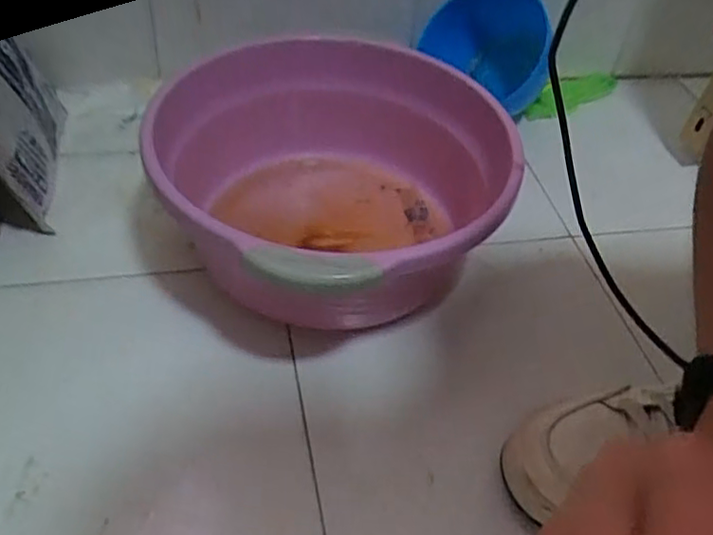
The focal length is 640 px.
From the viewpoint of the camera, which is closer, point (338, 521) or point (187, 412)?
point (338, 521)

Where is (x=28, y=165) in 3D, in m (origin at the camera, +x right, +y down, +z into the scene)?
(-0.302, -0.094, 0.588)

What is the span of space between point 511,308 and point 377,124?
237mm

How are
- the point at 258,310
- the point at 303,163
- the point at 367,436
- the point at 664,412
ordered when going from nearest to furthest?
1. the point at 664,412
2. the point at 367,436
3. the point at 258,310
4. the point at 303,163

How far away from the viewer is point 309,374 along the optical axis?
0.506m

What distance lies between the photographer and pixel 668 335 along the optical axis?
668 millimetres

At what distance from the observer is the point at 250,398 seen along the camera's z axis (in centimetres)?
49.2

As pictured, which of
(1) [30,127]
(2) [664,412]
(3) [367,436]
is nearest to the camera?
(2) [664,412]

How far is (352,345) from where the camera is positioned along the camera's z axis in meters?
0.530

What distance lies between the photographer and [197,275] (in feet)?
1.862

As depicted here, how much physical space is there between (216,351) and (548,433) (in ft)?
0.864

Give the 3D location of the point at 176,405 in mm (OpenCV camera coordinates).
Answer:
(-137, 105, 486)

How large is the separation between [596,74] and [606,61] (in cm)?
2.3

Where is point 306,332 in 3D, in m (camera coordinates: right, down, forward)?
(-0.041, 0.054, 0.531)

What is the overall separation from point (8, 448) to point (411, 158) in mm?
458

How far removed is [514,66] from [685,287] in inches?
14.48

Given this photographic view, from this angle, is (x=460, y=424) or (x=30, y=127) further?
(x=30, y=127)

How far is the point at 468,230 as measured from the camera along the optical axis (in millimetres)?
446

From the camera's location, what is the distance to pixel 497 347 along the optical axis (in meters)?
0.546

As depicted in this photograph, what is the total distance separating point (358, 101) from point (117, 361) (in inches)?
13.73

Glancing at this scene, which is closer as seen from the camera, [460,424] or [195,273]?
[460,424]

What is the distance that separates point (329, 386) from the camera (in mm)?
502

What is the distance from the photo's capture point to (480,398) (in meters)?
0.506
